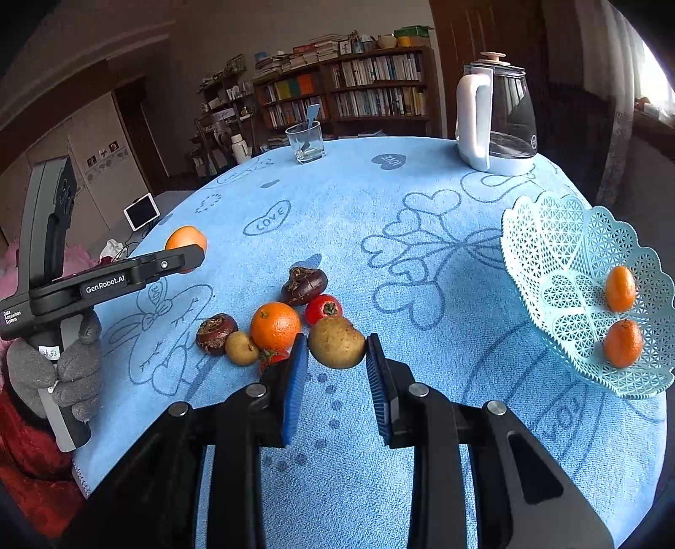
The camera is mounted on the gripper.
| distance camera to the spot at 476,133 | 11.2 in |
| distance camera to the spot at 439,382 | 6.0 in |
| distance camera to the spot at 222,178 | 21.2 in |
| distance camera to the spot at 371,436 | 5.4 in |
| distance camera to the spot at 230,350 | 7.3 in |
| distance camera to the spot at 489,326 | 6.8 in |
